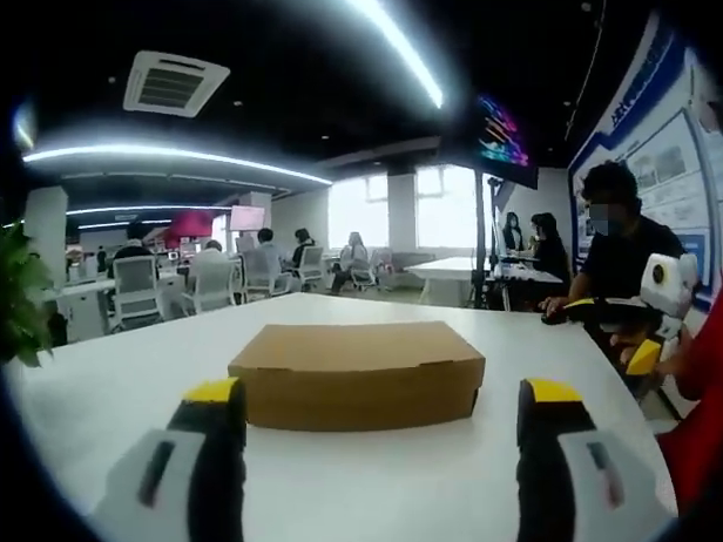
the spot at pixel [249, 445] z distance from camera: 22 centimeters.
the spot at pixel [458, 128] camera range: 74 centimeters.
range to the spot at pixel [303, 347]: 30 centimeters.
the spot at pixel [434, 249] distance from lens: 479 centimeters.
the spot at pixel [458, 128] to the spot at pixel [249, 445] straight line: 101 centimeters.
